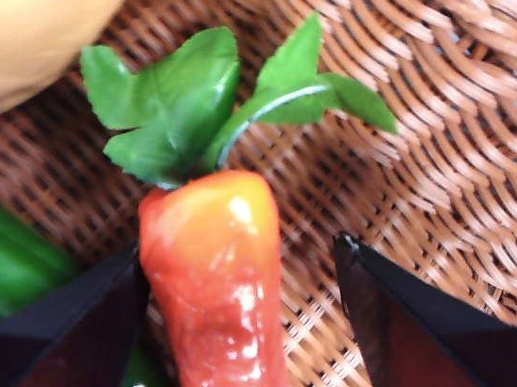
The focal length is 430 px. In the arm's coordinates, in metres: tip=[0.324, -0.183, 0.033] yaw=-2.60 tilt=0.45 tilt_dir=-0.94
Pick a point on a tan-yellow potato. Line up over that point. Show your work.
Tan-yellow potato: pixel (21, 9)
Spot straight below the gripper: (246, 243)
Error right in the picture ~ -0.048 m
Error up in the picture ~ 0.059 m
Picture right, in the arm's axes = (cos(yaw), sin(yaw)) = (cos(-2.60), sin(-2.60)) = (-0.857, -0.516)
Picture up, in the arm's axes = (-sin(yaw), cos(yaw)) = (0.516, -0.857)
Move = error right * picture right + error up * picture up = -0.048 * (-0.857, -0.516) + 0.059 * (0.516, -0.857) = (0.072, -0.026) m
Target = tip + move = (0.324, -0.183) + (0.072, -0.026) = (0.396, -0.209) m
Length of the move = sqrt(0.072**2 + (-0.026)**2) = 0.077 m
Lined up before the move (within 0.02 m)? 0.077 >= 0.02, so no
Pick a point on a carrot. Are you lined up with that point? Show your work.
Carrot: pixel (214, 282)
Spot straight below the gripper: (246, 243)
Error right in the picture ~ -0.004 m
Error up in the picture ~ -0.003 m
Picture right, in the arm's axes = (cos(yaw), sin(yaw)) = (cos(-2.60), sin(-2.60)) = (-0.857, -0.516)
Picture up, in the arm's axes = (-sin(yaw), cos(yaw)) = (0.516, -0.857)
Move = error right * picture right + error up * picture up = -0.004 * (-0.857, -0.516) + (-0.003) * (0.516, -0.857) = (0.002, 0.005) m
Target = tip + move = (0.324, -0.183) + (0.002, 0.005) = (0.326, -0.178) m
Length of the move = sqrt(0.002**2 + 0.005**2) = 0.005 m
Lined up (within 0.02 m)? 0.005 < 0.02, so yes
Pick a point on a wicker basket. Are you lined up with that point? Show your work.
Wicker basket: pixel (426, 105)
Spot straight below the gripper: (246, 243)
Error right in the picture ~ 0.053 m
Error up in the picture ~ 0.042 m
Picture right, in the arm's axes = (cos(yaw), sin(yaw)) = (cos(-2.60), sin(-2.60)) = (-0.857, -0.516)
Picture up, in the arm's axes = (-sin(yaw), cos(yaw)) = (0.516, -0.857)
Move = error right * picture right + error up * picture up = 0.053 * (-0.857, -0.516) + 0.042 * (0.516, -0.857) = (-0.024, -0.063) m
Target = tip + move = (0.324, -0.183) + (-0.024, -0.063) = (0.300, -0.246) m
Length of the move = sqrt((-0.024)**2 + (-0.063)**2) = 0.067 m
Lined up (within 0.02 m)? 0.067 >= 0.02, so no
